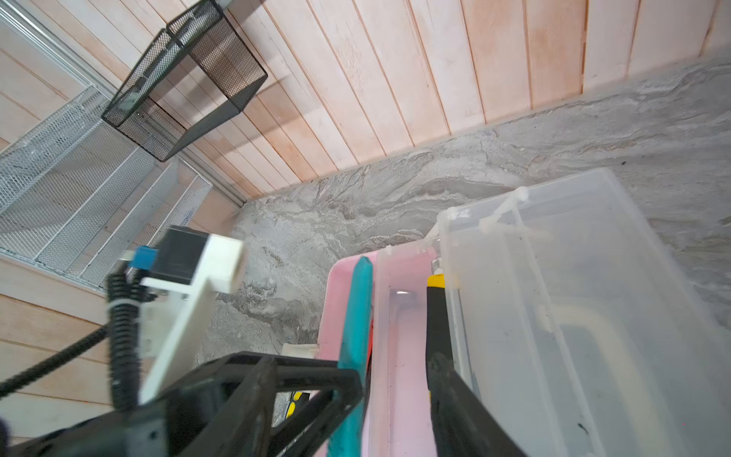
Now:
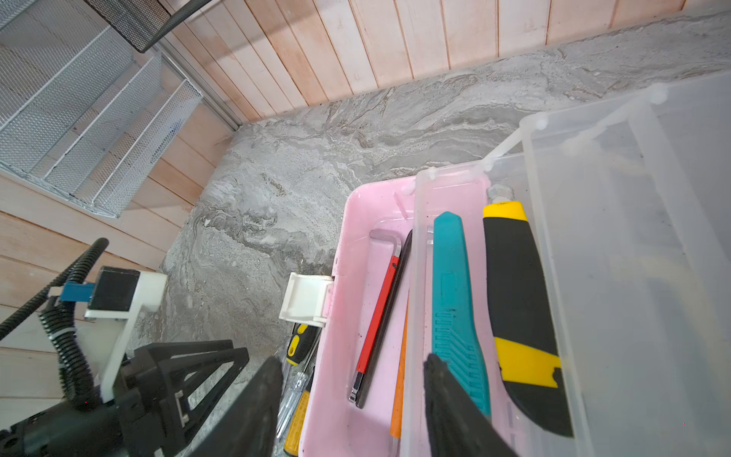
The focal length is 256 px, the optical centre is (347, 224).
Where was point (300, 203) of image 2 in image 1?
[296, 273]
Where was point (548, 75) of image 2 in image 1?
[487, 151]
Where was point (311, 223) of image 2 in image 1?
[305, 291]
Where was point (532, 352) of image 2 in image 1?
hidden
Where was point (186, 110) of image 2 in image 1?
[199, 198]
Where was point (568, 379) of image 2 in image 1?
hidden
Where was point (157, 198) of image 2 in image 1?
hidden
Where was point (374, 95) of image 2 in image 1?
[354, 172]
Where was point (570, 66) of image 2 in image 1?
[502, 143]
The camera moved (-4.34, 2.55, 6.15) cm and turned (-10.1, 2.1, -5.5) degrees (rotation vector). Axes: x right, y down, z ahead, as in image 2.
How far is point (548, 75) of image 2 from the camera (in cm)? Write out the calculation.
Match in image 1: (487, 151)
Lens distortion: small, but non-square pixels can throw off triangulation
Depth ≈ 34.6 cm
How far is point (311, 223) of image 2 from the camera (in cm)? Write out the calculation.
Match in image 1: (305, 291)
Lens distortion: small
Without the rotation = (305, 291) rotated by (10.1, -2.1, 5.5) degrees = (293, 240)
Disparity in x = 293 - 311 = -18 px
Pixels from centre = 293 - 347 = -54 px
Depth = (focal length · move right - pixels from centre · move ahead) / disparity = (256 · (-4.34) - (-54) · 6.15) / (-18) = (-1111.04 - (-332.1)) / (-18) = -778.94 / (-18) = 43.3 cm
